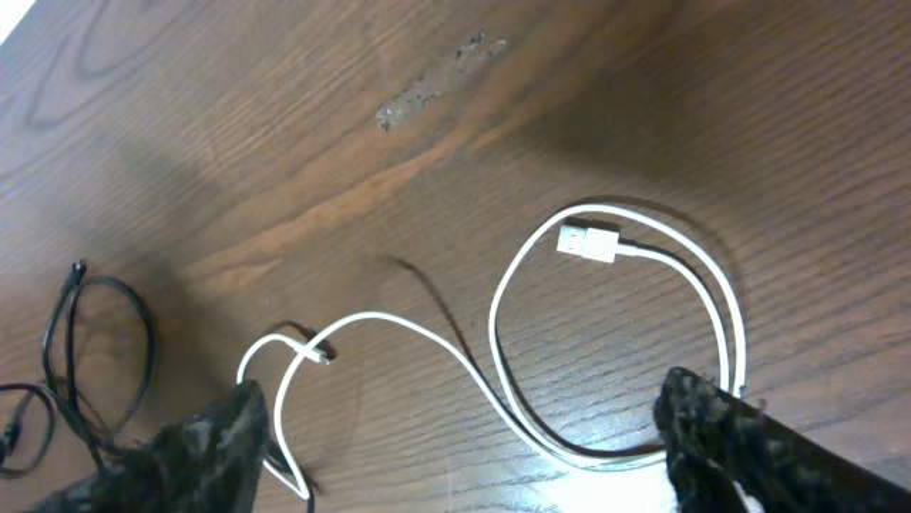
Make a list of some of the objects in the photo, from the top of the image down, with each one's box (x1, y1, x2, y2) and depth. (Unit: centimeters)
- white USB cable: [236, 204, 746, 500]; 21.1 cm
- black cable: [0, 261, 158, 479]; 39.4 cm

